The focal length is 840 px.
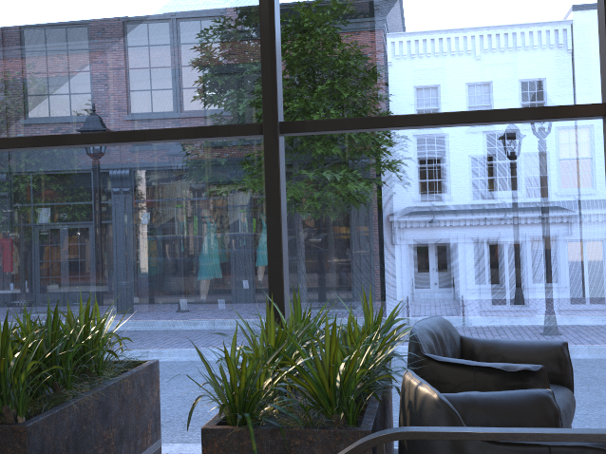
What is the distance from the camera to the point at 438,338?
474 centimetres

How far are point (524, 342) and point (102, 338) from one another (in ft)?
8.03

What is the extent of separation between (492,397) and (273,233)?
1937 mm

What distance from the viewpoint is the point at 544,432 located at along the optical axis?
2.01 metres

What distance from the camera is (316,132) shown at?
534 centimetres

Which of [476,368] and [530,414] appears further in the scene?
[476,368]

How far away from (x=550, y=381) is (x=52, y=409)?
272 centimetres

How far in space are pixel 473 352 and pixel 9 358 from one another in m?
2.60

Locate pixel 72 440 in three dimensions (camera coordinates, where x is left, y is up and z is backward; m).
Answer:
(1.12, -1.03, -4.06)

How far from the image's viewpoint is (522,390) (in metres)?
3.89

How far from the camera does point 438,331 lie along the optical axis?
4.77 meters

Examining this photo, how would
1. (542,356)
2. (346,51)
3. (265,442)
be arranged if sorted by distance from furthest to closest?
(346,51) → (542,356) → (265,442)

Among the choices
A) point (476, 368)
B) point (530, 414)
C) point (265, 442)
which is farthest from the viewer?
point (476, 368)

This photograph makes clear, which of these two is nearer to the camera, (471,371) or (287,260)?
(471,371)

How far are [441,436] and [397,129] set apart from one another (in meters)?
3.50

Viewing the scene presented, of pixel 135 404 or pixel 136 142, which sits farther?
pixel 136 142

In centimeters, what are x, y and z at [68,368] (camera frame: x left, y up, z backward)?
(120, -73, -428)

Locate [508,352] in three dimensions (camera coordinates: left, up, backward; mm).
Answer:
(-1177, -720, -4927)

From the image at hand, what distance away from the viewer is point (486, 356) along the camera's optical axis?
4.97 meters

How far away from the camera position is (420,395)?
325cm

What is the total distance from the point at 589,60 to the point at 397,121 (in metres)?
17.9

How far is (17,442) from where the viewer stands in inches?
142

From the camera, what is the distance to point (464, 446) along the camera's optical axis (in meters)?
3.03
